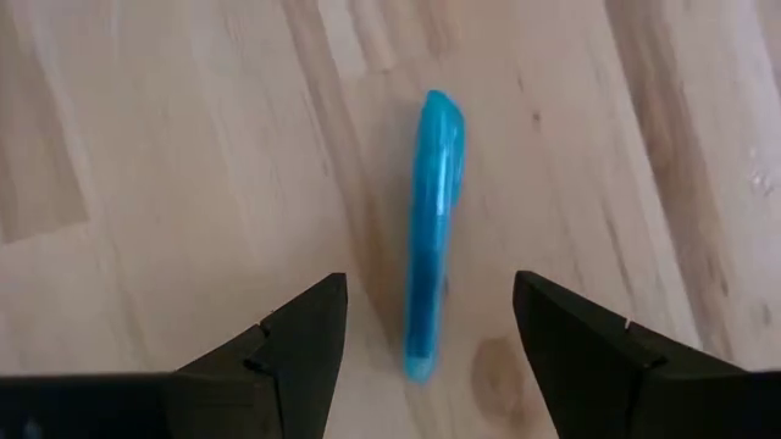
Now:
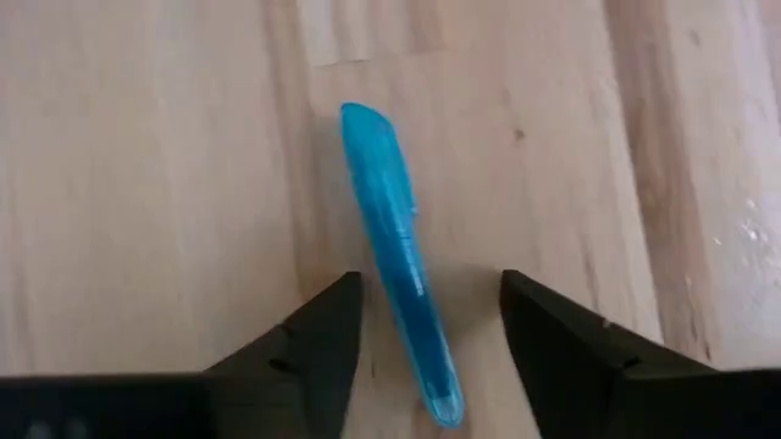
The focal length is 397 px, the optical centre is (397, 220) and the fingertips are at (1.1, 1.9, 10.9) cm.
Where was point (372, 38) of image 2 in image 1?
[394, 49]
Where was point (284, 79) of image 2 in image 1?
[322, 94]
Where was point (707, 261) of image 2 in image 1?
[716, 206]
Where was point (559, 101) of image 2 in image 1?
[569, 85]
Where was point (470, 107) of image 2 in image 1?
[489, 98]
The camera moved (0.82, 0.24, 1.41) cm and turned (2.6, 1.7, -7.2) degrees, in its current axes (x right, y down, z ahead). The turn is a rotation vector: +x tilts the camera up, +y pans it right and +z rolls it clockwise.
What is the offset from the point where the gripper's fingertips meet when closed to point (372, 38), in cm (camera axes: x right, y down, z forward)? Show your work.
In image 1: (394, 49)
Lens distortion: small
Without the rotation = (394, 49) rotated by (-2.6, -1.7, 7.2) degrees = (402, 70)
Parallax in y = 70 − 38 = 32 px
Pixels from centre = 70 − 220 = -150 px
Depth = (focal length × move down − pixels from centre × move ahead) / parallax = (397 × 0.24 − (-150) × 1.41) / 32 = (95.28 − (-211.5)) / 32 = 306.78 / 32 = 9.6 cm
Right of the camera = (x − centre x) × depth / focal length = (372 − 397) × 9.6 / 397 = -0.6 cm
Down from the camera = (y − centre y) × depth / focal length = (38 − 220) × 9.6 / 397 = -4.4 cm
From the fingertips = (right, down, depth) − fingertips = (-0.6, -4.4, 9.6) − (1.1, 1.9, 10.9) = (-1.7, -6.3, -1.3) cm
If I closed now, would that point be between the fingertips? no
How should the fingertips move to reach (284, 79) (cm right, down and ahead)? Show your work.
In image 1: (322, 94)
Lens distortion: small
Without the rotation = (322, 94) rotated by (-2.6, -1.7, 7.2) degrees = (326, 104)
Parallax in x = 326 − 284 = 42 px
Pixels from centre = 326 − 397 = -71 px
Depth = (focal length × move right − pixels from centre × move ahead) / parallax = (397 × 0.82 − (-71) × 1.41) / 42 = (325.54 − (-100.11)) / 42 = 425.65 / 42 = 10.1 cm
Right of the camera = (x − centre x) × depth / focal length = (284 − 397) × 10.1 / 397 = -2.9 cm
Down from the camera = (y − centre y) × depth / focal length = (79 − 220) × 10.1 / 397 = -3.6 cm
From the fingertips = (right, down, depth) − fingertips = (-2.9, -3.6, 10.1) − (1.1, 1.9, 10.9) = (-4.0, -5.5, -0.8) cm
If I closed now, would that point be between the fingertips? no
